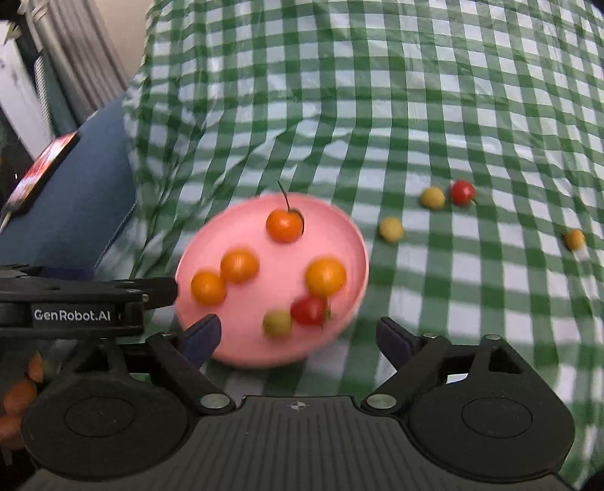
**Suppose the frame were flipped horizontally; would the orange tomato at pixel (x=325, y=273) then be rightward of the red tomato at pixel (x=462, y=191)?**
yes

**If the image were flipped top-to-bottom, would the orange tomato at pixel (x=325, y=273) lie to the left or right of the red tomato at pixel (x=462, y=191)?**
left

